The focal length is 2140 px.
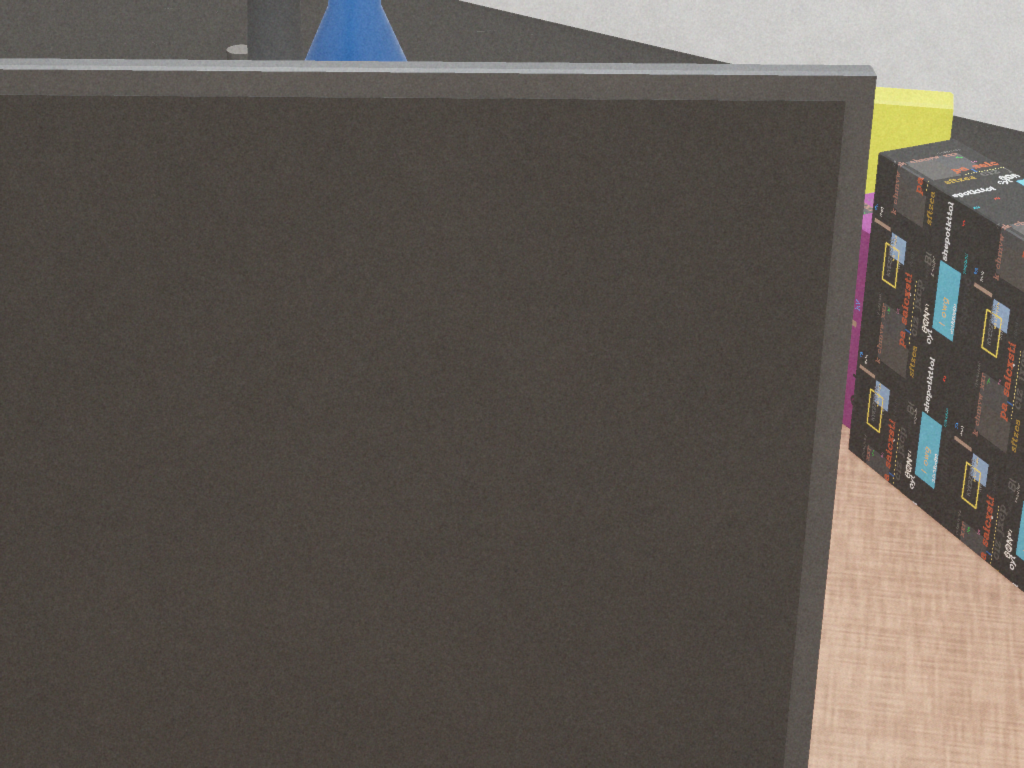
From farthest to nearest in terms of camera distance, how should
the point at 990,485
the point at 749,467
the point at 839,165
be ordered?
the point at 990,485, the point at 749,467, the point at 839,165

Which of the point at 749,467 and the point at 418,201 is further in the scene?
the point at 749,467

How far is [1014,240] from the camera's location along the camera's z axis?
1114 mm

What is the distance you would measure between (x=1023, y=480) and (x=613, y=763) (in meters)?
0.452

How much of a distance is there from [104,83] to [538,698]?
26.6cm

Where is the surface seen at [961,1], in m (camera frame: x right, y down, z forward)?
(0.915, -0.779, 4.354)

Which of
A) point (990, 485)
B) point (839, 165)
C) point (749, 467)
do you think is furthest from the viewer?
point (990, 485)

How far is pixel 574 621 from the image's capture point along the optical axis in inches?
29.25

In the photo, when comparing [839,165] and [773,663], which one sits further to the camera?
[773,663]

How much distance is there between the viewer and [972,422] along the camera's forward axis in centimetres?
117.9

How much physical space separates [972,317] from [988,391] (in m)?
0.041

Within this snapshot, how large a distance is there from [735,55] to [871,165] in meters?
1.918

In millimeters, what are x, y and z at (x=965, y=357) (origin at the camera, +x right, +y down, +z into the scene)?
(249, -15, 1174)

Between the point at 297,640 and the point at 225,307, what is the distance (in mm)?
130

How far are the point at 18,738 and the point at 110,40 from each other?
420.0 cm

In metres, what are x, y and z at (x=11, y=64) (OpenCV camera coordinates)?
(-0.151, -0.097, 0.646)

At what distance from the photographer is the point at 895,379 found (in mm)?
1241

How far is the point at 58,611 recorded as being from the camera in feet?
2.417

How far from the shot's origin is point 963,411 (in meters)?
1.185

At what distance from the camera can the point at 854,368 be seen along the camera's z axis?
130.7 cm

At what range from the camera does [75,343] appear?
689 millimetres

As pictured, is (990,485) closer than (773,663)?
No

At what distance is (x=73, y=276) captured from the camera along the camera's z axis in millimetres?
677
